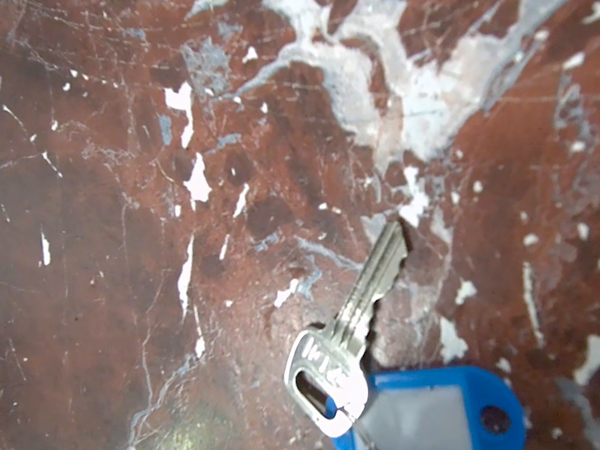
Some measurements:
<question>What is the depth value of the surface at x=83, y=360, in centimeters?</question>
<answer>~17 centimeters</answer>
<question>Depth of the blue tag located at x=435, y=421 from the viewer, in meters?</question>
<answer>~0.10 meters</answer>
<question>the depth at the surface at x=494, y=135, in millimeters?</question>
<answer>~86 millimeters</answer>
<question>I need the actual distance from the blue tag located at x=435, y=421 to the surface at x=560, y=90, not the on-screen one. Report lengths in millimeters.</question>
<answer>~72 millimeters</answer>
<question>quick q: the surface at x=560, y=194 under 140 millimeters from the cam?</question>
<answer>yes</answer>
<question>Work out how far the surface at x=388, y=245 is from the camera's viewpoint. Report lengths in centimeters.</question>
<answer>~10 centimeters</answer>
